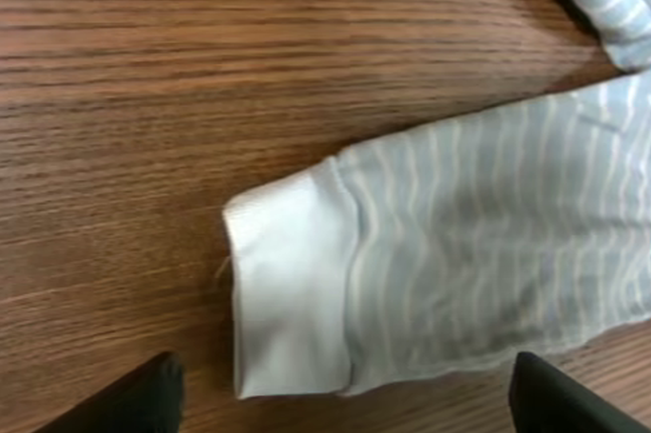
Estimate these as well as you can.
### Is the fingertip distance to the pale blue-white striped garment located at <503, 231> shorter than 5 centimetres?
Nope

